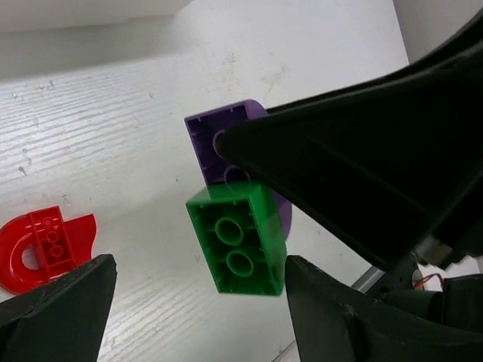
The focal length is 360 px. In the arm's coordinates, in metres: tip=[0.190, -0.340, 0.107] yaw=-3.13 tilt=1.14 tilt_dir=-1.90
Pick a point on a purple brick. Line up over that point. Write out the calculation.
Purple brick: at (207, 126)
Going straight down, the gripper lands at: (114, 267)
Gap right in the picture ≈ 0.000 m
Gap up in the picture ≈ 0.058 m
Picture right, in the arm's axes = (cos(yaw), sin(yaw)) = (cos(-3.13), sin(-3.13)) = (-1.000, -0.012)
Picture up, in the arm's axes = (-sin(yaw), cos(yaw)) = (0.012, -1.000)
Move = gap right × picture right + gap up × picture up = 0.000 × (-1.000, -0.012) + 0.058 × (0.012, -1.000) = (0.001, -0.058) m
Target = tip + move = (0.190, -0.340) + (0.001, -0.058) = (0.191, -0.398) m
Distance to move = √(0.001² + (-0.058)²) = 0.058 m
Lined up before the move (within 0.02 m)? 0.058 ≥ 0.02, so no
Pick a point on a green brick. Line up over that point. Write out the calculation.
Green brick: at (236, 220)
Going straight down, the gripper lands at: (114, 267)
Gap right in the picture ≈ 0.008 m
Gap up in the picture ≈ 0.017 m
Picture right, in the arm's axes = (cos(yaw), sin(yaw)) = (cos(-3.13), sin(-3.13)) = (-1.000, -0.012)
Picture up, in the arm's axes = (-sin(yaw), cos(yaw)) = (0.012, -1.000)
Move = gap right × picture right + gap up × picture up = 0.008 × (-1.000, -0.012) + 0.017 × (0.012, -1.000) = (-0.008, -0.017) m
Target = tip + move = (0.190, -0.340) + (-0.008, -0.017) = (0.182, -0.357) m
Distance to move = √((-0.008)² + (-0.017)²) = 0.019 m
Lined up before the move (within 0.02 m)? 0.019 < 0.02, so yes
